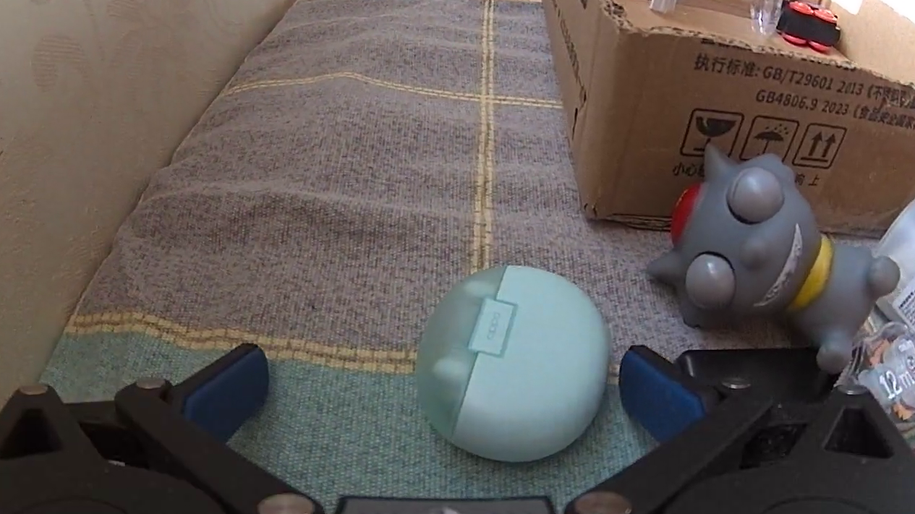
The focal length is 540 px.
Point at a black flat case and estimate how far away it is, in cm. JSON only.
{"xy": [754, 366], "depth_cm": 14.1}
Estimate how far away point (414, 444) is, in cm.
13.6
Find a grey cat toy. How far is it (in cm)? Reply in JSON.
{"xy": [765, 254], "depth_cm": 13.1}
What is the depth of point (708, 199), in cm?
14.9
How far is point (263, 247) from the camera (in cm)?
18.3
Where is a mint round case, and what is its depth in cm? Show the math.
Pixel: (515, 364)
Edges: (420, 341), (605, 387)
Size in pixels = √((605 − 420)² + (387 − 341)²) = 191 px
True size ≈ 5.0 cm
Depth = focal length × true size / size in pixels = 540 × 5.0 / 191 = 14.1 cm
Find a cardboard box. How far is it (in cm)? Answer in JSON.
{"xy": [775, 127], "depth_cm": 16.0}
